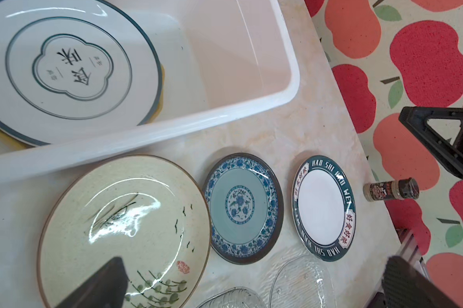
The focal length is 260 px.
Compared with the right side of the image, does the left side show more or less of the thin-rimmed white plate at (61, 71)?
more

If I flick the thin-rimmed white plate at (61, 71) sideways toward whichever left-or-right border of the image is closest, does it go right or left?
left

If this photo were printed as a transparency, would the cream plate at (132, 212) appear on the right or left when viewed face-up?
left

